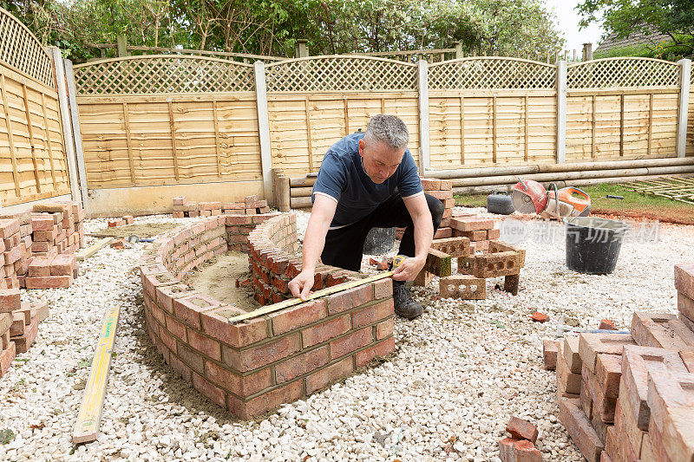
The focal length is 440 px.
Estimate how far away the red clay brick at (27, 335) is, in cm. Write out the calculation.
Edges: (12, 340), (37, 319)
Physical size ≈ 21.8 cm
Apparent size = √((37 - 12)² + (340 - 319)²) = 33 px
Depth = focal length · physical size / apparent size = 440 · 21.8 / 33 = 290.7 cm
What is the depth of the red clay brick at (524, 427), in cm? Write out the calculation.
Edges: (507, 424), (537, 435)
Physical size ≈ 13.8 cm
Apparent size = √((537 - 507)² + (435 - 424)²) = 32 px
Depth = focal length · physical size / apparent size = 440 · 13.8 / 32 = 189.8 cm
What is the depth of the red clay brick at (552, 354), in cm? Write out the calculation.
Edges: (551, 340), (550, 369)
Physical size ≈ 17.2 cm
Apparent size = √((551 - 550)² + (369 - 340)²) = 29 px
Depth = focal length · physical size / apparent size = 440 · 17.2 / 29 = 261.0 cm
